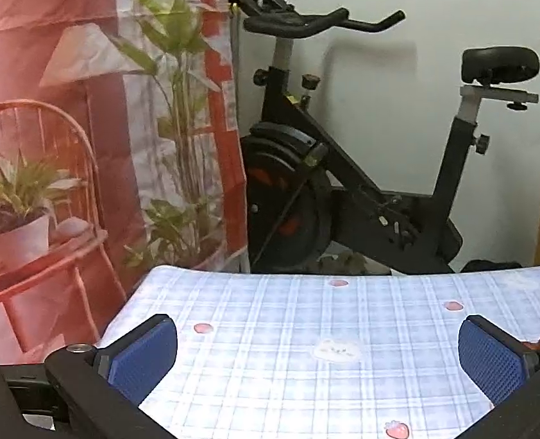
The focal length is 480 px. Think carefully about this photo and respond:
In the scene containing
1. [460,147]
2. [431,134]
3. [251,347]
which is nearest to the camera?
[251,347]

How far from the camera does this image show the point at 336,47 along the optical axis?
1513 millimetres

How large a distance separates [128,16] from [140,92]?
18.3 centimetres

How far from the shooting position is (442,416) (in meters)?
0.44

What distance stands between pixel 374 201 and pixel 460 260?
49.6 cm

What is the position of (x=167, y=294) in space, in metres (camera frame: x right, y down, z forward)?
(-0.159, 0.115, 0.720)

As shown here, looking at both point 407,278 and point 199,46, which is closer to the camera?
point 407,278

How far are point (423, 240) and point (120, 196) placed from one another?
803mm

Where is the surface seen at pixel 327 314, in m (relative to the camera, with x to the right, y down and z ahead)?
(0.076, 0.129, 0.637)

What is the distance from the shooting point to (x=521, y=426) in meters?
0.07

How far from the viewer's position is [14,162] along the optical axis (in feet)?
2.74

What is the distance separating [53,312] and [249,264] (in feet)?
2.50

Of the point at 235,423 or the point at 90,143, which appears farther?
the point at 90,143

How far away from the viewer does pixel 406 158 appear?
4.944 feet

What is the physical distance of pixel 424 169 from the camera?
1.48m

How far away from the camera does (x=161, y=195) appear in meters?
1.18

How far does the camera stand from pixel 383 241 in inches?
52.90

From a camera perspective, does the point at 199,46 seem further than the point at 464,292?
Yes

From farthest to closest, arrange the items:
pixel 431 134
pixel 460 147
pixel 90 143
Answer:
pixel 431 134, pixel 460 147, pixel 90 143

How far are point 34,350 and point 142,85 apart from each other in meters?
0.65

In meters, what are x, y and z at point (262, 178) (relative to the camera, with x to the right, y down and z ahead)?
(-0.024, -0.127, 1.489)

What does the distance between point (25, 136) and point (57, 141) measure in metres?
0.08

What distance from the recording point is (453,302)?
0.63 metres
